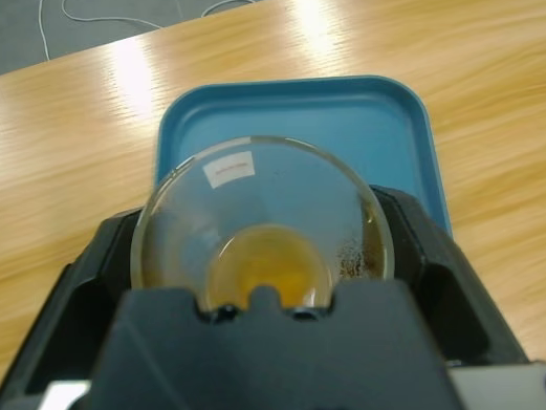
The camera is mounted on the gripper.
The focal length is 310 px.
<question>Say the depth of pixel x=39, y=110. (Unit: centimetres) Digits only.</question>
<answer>22.4</answer>
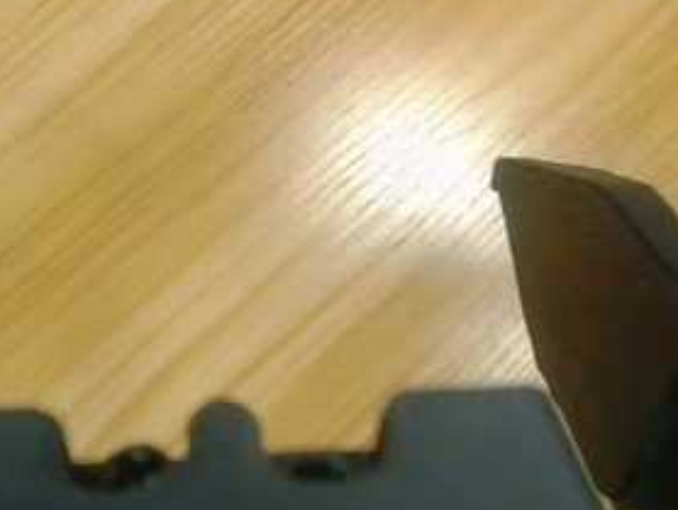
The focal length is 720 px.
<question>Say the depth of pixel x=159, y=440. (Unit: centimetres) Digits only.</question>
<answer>24.2</answer>
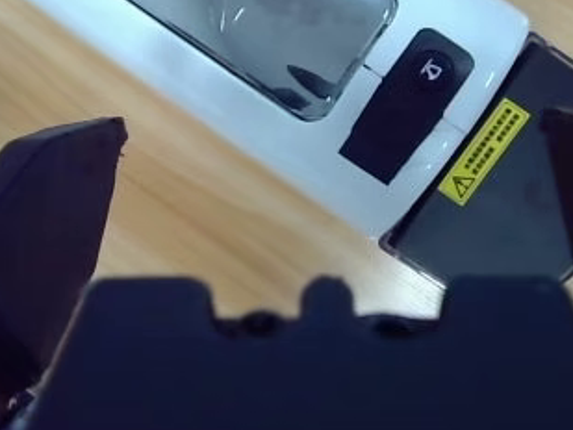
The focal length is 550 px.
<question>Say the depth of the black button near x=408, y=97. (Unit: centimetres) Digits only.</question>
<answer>16.1</answer>
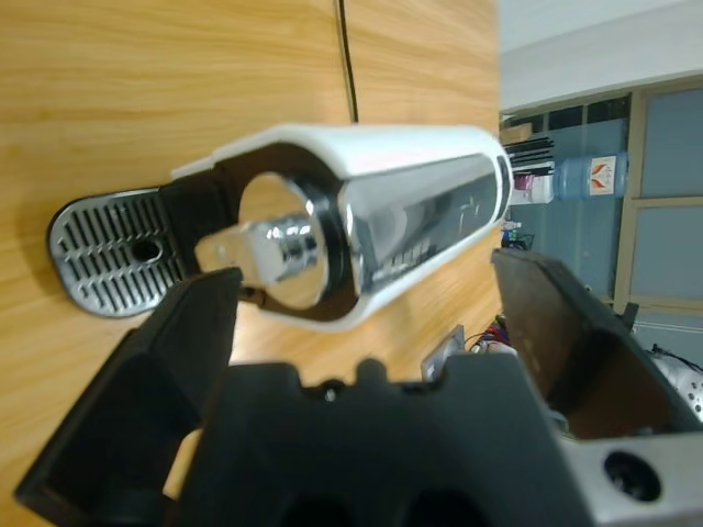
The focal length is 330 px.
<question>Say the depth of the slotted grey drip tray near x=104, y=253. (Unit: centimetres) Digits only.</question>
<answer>22.0</answer>
